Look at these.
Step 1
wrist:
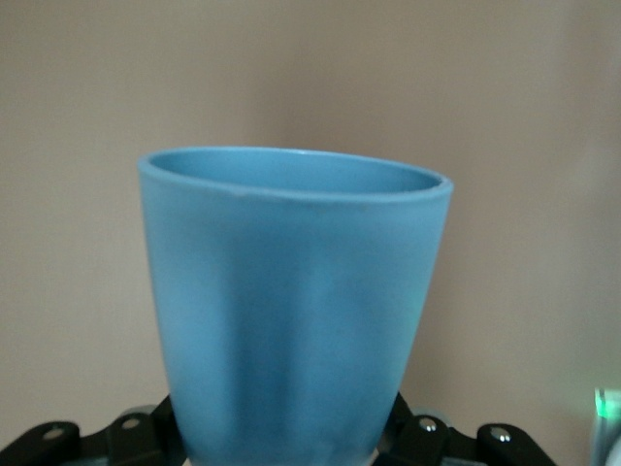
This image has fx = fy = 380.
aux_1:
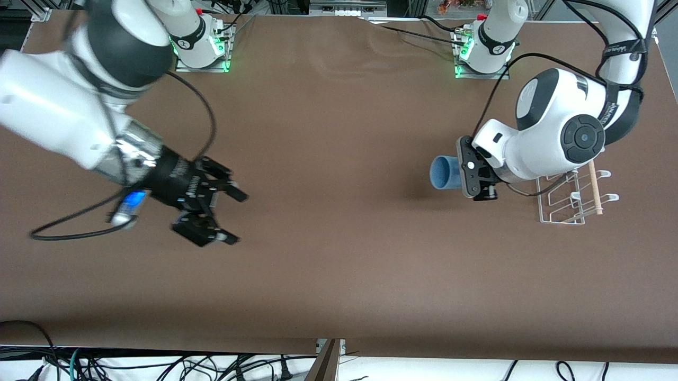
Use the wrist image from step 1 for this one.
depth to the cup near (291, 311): 3.5in.
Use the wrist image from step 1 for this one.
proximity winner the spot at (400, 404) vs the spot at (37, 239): The spot at (400, 404).
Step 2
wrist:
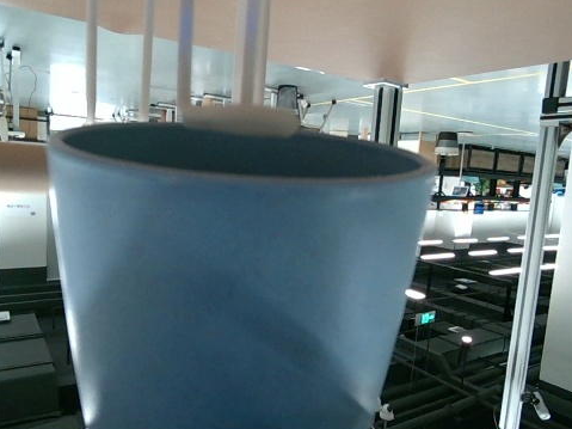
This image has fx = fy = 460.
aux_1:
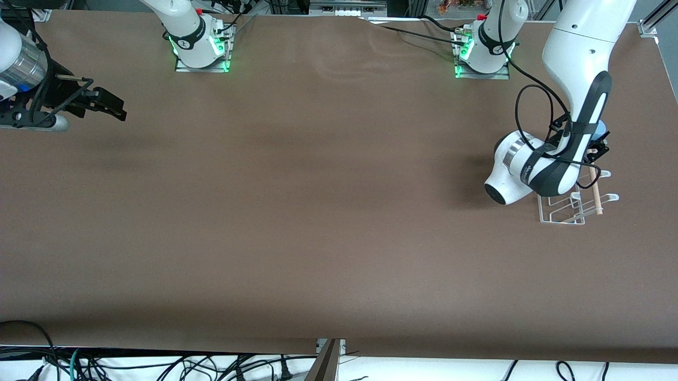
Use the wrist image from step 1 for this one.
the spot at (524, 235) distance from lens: 18.0in.
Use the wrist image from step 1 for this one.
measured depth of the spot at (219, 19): 14.6in.
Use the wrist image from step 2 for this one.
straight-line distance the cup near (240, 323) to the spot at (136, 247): 0.9in.
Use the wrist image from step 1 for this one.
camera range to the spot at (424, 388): 16.6in.
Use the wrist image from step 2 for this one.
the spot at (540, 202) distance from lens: 47.9in.
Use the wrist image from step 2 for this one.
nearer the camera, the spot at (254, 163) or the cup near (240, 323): The cup near (240, 323).
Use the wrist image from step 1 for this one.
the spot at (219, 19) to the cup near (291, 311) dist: 14.7in.
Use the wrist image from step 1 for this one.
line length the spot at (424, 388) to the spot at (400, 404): 12.9in.
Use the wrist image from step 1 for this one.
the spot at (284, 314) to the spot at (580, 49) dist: 22.2in.
